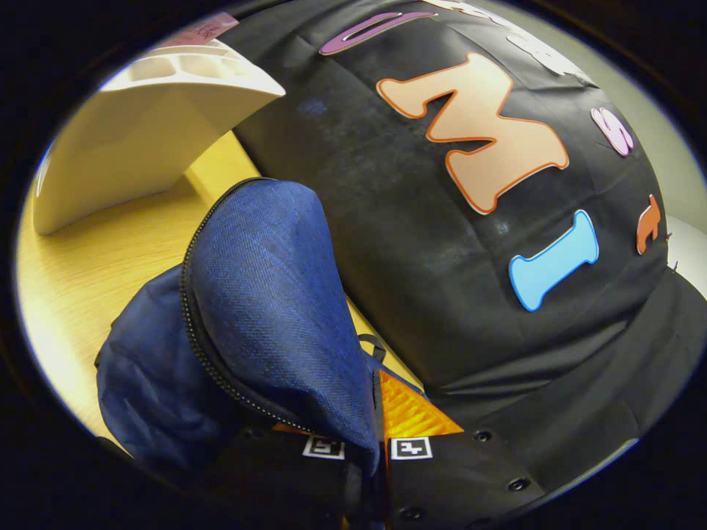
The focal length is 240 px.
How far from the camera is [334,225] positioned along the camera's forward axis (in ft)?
1.44

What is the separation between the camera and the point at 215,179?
290 millimetres

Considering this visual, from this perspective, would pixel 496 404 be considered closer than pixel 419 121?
No

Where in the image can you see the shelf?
[141, 126]

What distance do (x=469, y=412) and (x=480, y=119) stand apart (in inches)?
33.64

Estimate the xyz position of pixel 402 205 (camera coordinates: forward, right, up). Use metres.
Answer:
(0.405, 0.087, 0.122)

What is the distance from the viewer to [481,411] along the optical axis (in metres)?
0.51

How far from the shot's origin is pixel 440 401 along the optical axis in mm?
516

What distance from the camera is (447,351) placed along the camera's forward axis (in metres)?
0.47

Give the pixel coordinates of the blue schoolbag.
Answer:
(252, 294)

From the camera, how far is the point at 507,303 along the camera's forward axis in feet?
1.35

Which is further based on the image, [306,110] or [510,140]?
[306,110]

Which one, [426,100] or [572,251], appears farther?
[572,251]

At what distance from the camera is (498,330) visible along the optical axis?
1.406 ft

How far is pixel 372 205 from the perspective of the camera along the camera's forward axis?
41.5 cm

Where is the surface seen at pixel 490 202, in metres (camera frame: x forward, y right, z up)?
(0.371, 0.252, 0.135)

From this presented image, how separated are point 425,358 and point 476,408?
0.32 m

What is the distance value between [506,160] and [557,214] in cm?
17.5

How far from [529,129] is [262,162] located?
563 mm
